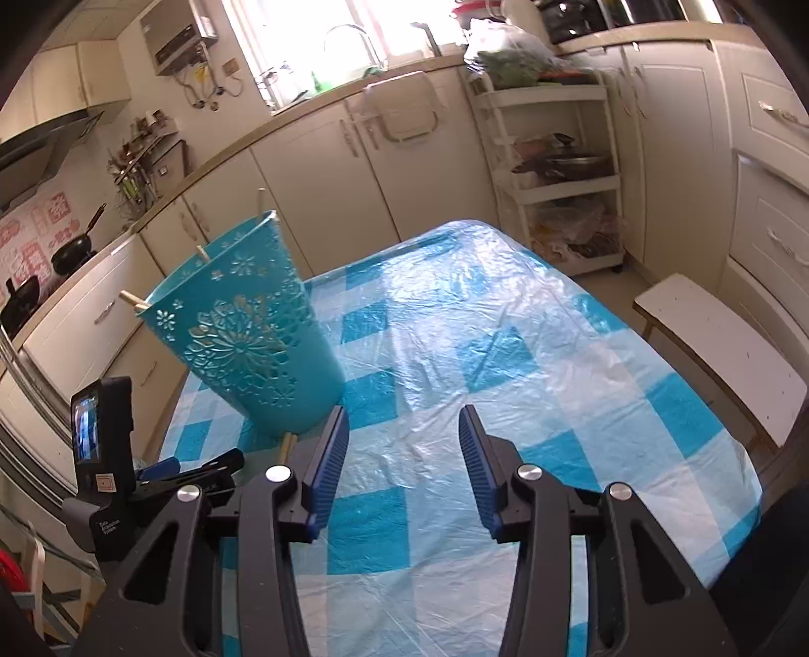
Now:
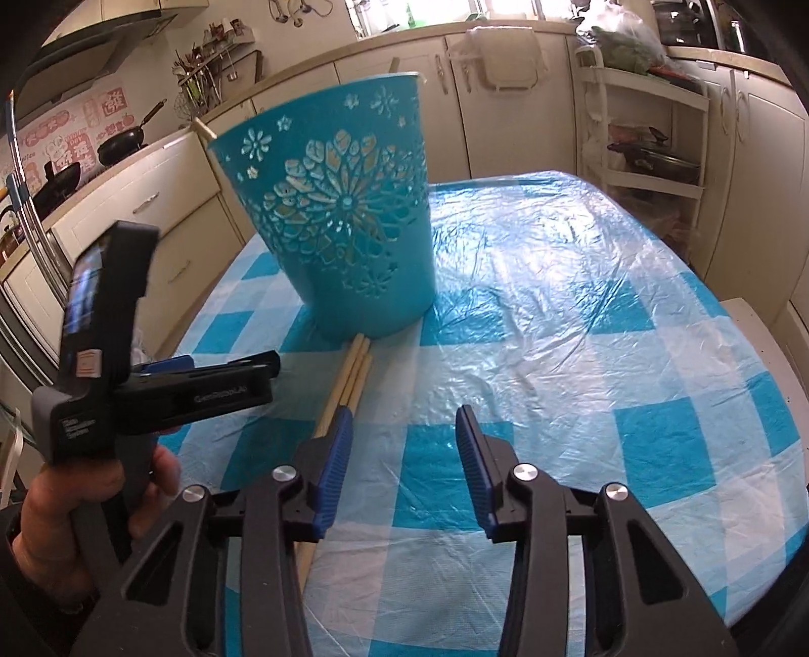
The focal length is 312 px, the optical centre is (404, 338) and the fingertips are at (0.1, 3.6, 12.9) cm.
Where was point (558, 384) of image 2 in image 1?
[442, 446]
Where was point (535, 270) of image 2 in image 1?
[426, 340]
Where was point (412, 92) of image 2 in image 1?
[268, 238]
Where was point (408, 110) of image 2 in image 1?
[266, 258]
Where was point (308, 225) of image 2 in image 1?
[220, 368]
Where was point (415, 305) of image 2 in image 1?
[325, 400]
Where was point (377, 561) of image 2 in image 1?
[321, 600]
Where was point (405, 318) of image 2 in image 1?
[318, 413]
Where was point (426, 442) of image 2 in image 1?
[343, 510]
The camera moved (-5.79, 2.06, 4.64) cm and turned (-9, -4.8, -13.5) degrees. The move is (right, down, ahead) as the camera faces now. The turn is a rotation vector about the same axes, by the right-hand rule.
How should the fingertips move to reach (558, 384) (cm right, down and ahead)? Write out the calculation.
Match in image 1: (442, 446)
Lens distortion: too large to triangulate
Estimated depth ≈ 15.6 cm
Right of the camera ≈ 8.6 cm
Down from the camera ≈ 2.5 cm
From the fingertips = (right, down, depth) - fingertips = (8.6, 2.5, 15.6) - (0.1, 3.6, 12.9) = (8.5, -1.1, 2.7) cm
Between the fingers? no
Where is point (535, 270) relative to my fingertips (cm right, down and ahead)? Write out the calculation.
Match in image 1: (426, 340)
Lens distortion: too large to triangulate
Estimated depth ≈ 22.9 cm
Right of the camera ≈ 10.5 cm
Down from the camera ≈ -5.4 cm
From the fingertips = (right, down, depth) - fingertips = (10.5, -5.4, 22.9) - (0.1, 3.6, 12.9) = (10.4, -9.0, 10.0) cm
Between the fingers? no
